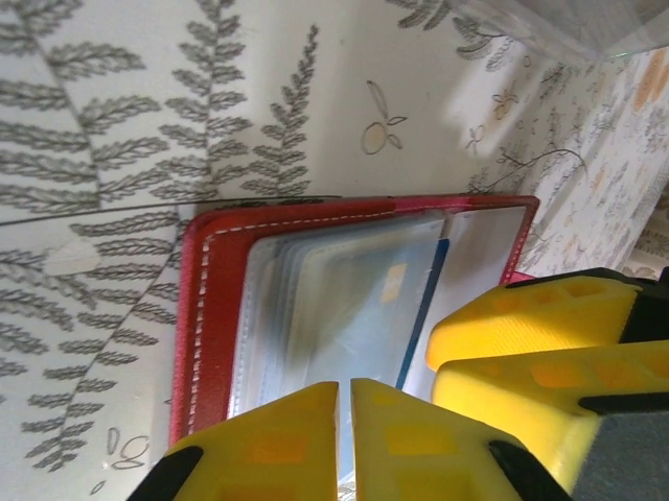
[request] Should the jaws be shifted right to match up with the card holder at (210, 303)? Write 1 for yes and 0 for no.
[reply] 0
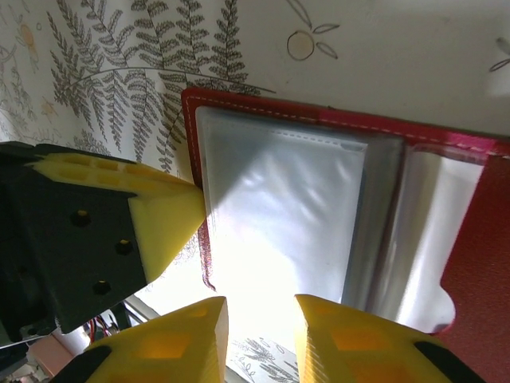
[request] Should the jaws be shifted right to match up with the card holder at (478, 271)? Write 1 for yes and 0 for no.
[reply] 1
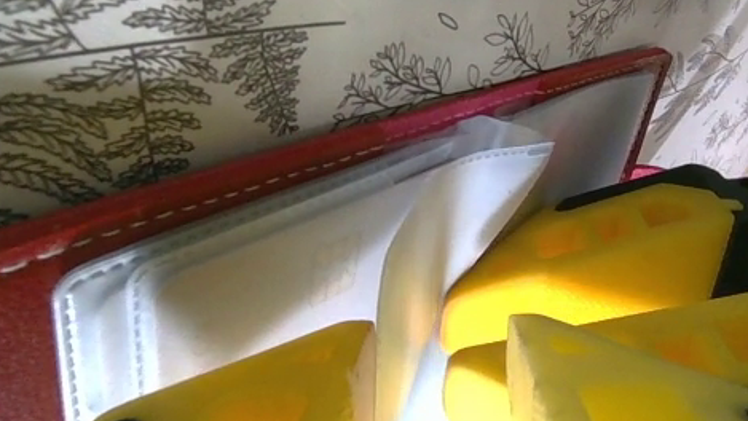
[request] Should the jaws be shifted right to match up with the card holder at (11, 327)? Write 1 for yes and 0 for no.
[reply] 0
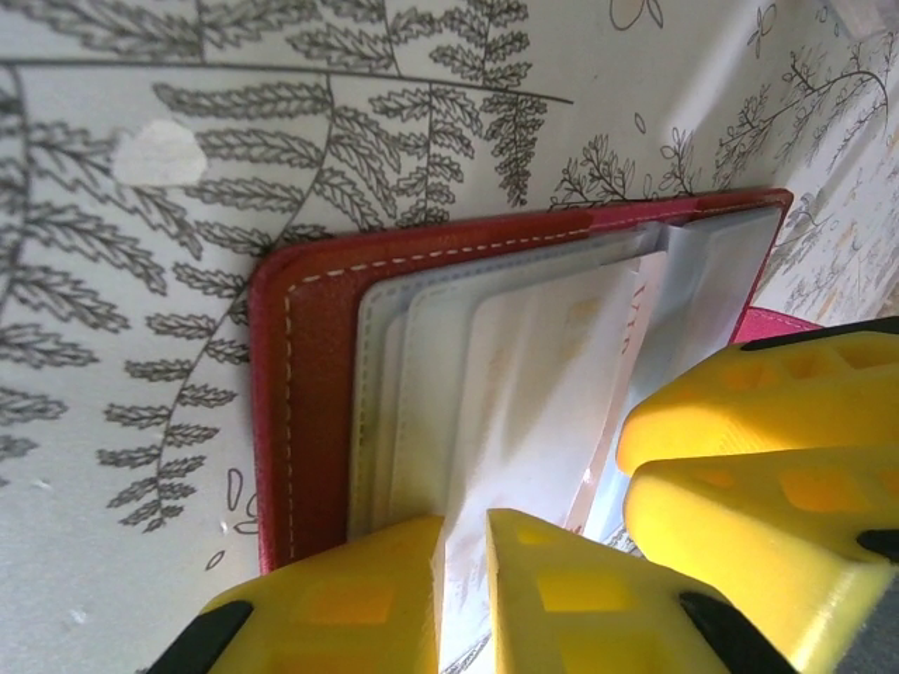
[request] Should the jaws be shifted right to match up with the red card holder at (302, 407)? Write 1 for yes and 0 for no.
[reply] 0
